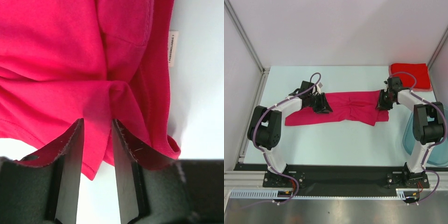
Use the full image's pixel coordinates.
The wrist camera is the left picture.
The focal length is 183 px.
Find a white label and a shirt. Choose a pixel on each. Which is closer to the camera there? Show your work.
White label: at (173, 46), depth ≈ 13.4 cm
Shirt: at (40, 56), depth ≈ 15.8 cm
Comparison: 13.4 < 15.8
Closer to the camera: white label
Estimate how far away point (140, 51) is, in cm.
13.0
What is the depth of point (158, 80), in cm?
13.9
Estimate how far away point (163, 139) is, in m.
0.149
